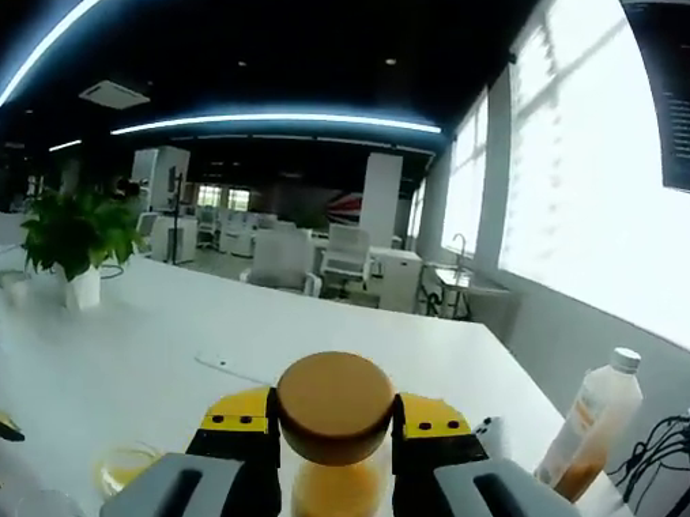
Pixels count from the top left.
Question: For my depth test, please say which of the point at [247, 385] and the point at [346, 112] is the farther object.
Answer: The point at [346, 112].

Question: the point at [452, 139] or the point at [232, 445] nearer to camera
Answer: The point at [232, 445].

Question: is the point at [132, 385] further away than 0.19 metres from cam
Answer: Yes.

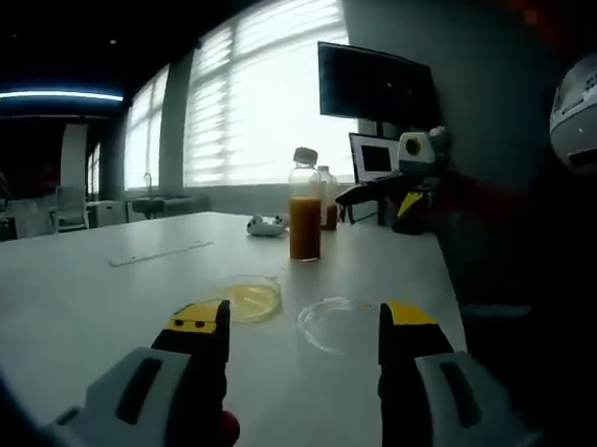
Question: For my depth test, please say which of the point at [448, 64] and the point at [209, 38] is the farther object.
Answer: The point at [209, 38].

Question: the point at [326, 217] or the point at [138, 123] nearer to camera
Answer: The point at [326, 217].

Question: is the point at [173, 119] further away than 5 metres from cam
Answer: No.

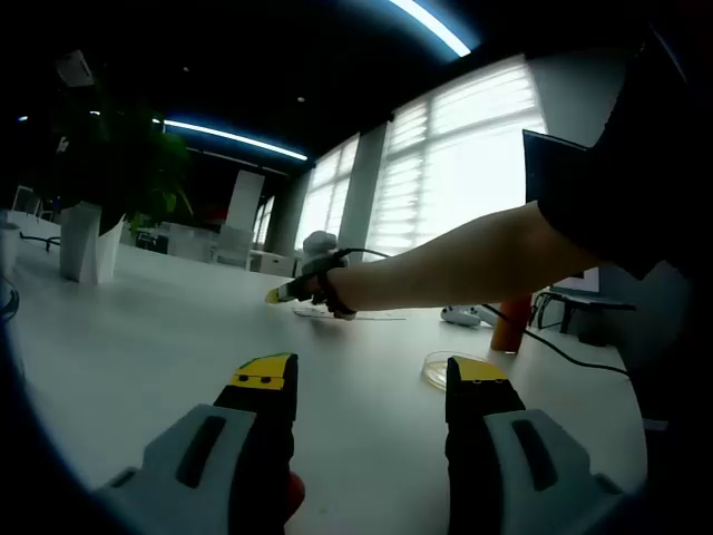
Question: For my depth test, please say which of the point at [265, 341] and the point at [443, 264] is the farther object.
Answer: The point at [265, 341].

Question: the point at [343, 177] or the point at [383, 205] nearer to camera
Answer: The point at [383, 205].

Question: is the point at [294, 221] further away than 2 metres from cam
Answer: Yes.

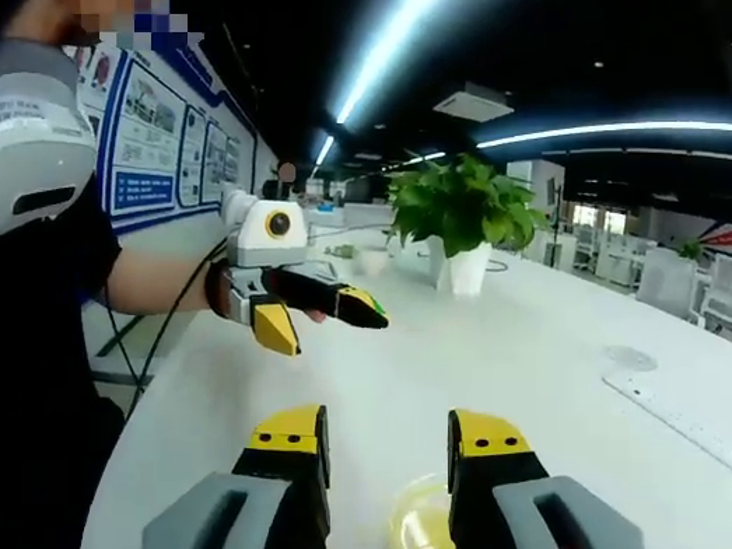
Question: For my depth test, please say which of the point at [328, 44] and the point at [332, 416] is the farther object.
Answer: The point at [328, 44].

Question: the point at [200, 475] or the point at [228, 171] nearer to camera
Answer: The point at [200, 475].

Question: is the point at [289, 425] further away than 0.15 metres from cam
Answer: No.

